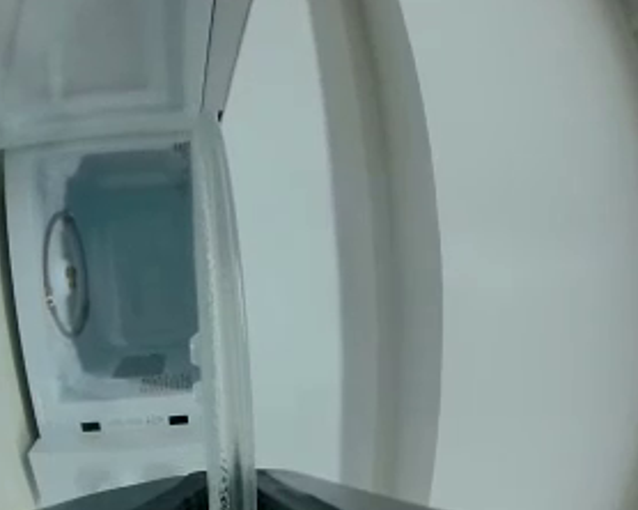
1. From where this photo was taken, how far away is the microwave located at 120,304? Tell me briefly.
55.4 cm or so.
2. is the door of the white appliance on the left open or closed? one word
Open
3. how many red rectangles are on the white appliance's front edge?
None red, the two there are black
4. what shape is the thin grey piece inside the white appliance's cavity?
It's a round ring, seen at an angle so it looks oval.
